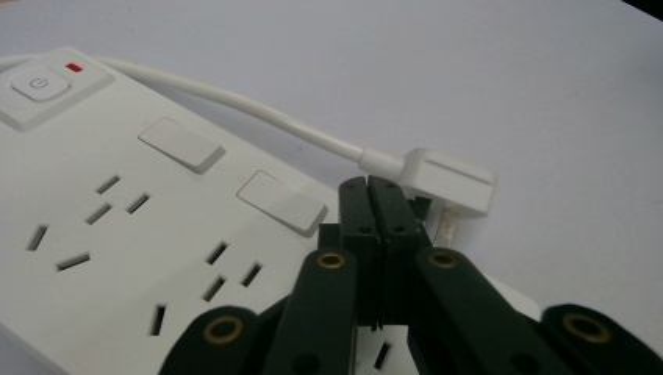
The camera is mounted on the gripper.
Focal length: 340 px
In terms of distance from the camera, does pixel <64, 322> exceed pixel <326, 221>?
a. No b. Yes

a. No

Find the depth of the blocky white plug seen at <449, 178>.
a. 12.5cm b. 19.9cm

a. 12.5cm

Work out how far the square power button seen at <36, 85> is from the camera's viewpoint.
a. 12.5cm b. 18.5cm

a. 12.5cm

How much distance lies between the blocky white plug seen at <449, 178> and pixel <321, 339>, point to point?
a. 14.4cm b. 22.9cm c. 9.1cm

c. 9.1cm

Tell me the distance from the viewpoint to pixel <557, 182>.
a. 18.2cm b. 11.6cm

a. 18.2cm

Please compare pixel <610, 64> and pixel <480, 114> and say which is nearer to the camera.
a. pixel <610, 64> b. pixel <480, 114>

b. pixel <480, 114>

